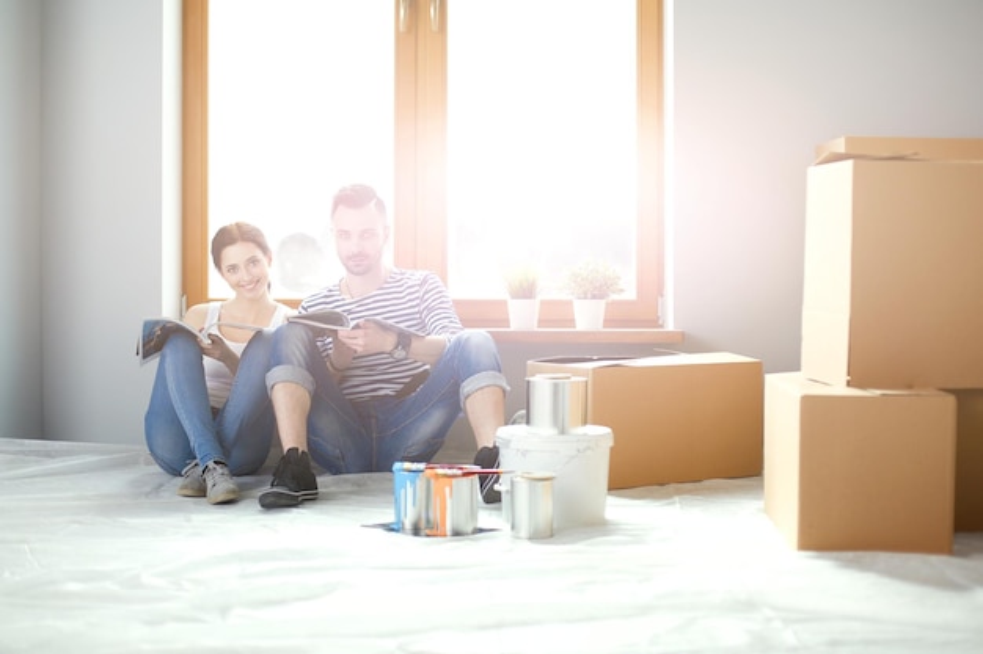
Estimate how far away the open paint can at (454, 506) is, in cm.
181.6
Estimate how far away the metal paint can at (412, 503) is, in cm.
183.1
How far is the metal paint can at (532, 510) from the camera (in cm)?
178.1
